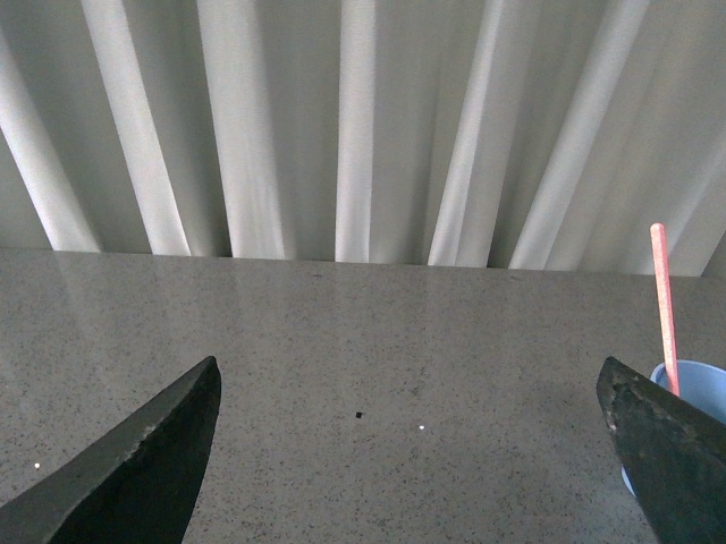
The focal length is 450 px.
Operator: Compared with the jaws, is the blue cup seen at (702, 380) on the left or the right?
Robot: right
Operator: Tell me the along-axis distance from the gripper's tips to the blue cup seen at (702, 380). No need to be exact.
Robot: ~0.18 m
